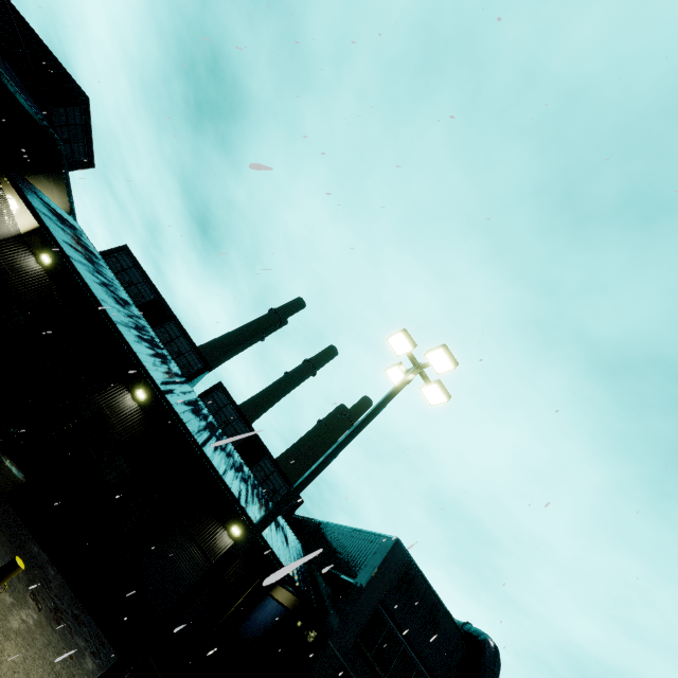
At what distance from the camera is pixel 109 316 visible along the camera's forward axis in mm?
14344

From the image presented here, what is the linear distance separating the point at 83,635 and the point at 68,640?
4.61 ft

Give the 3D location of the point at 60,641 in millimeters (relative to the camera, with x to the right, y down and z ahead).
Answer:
(-6736, 7326, 8211)

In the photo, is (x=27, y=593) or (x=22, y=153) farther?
(x=22, y=153)

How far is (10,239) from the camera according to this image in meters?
18.5

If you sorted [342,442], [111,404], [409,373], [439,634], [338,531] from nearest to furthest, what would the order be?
[342,442] → [409,373] → [439,634] → [111,404] → [338,531]

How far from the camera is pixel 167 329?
2428cm

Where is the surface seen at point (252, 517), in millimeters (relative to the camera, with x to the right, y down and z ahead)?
(-3840, 7940, 15078)

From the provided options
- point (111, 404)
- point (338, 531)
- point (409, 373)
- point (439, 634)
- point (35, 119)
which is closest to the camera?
point (409, 373)

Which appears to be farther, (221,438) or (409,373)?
(221,438)

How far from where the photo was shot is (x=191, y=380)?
23844 millimetres

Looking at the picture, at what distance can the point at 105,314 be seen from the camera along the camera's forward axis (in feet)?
46.9

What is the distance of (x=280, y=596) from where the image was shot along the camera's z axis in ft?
60.1

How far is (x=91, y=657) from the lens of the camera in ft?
30.3

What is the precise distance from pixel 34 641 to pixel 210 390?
17576 millimetres

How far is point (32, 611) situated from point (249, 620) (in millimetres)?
13632

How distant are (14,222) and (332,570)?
24.8 m

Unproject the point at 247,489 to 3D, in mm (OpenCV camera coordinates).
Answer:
(-4701, 7744, 17391)

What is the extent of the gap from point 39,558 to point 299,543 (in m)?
13.8

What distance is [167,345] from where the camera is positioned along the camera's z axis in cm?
2394

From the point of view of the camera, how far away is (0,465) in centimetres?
779

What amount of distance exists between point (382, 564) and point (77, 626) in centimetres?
1137
